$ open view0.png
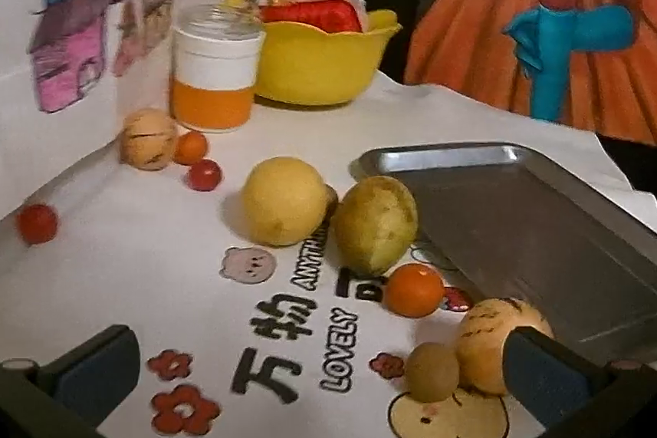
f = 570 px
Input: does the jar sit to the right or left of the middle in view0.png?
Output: Left
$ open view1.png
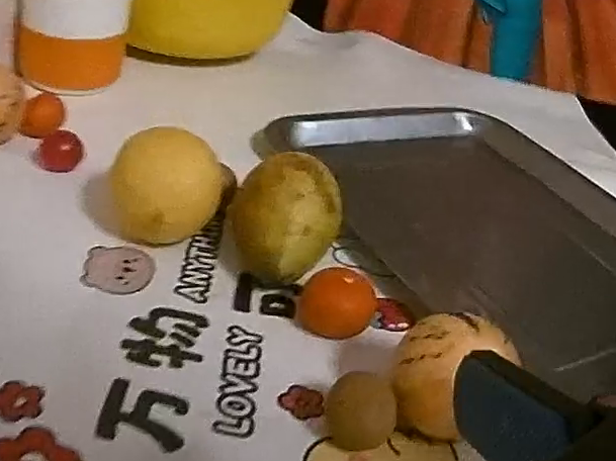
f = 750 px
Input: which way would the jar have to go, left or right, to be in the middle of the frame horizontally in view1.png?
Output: Right
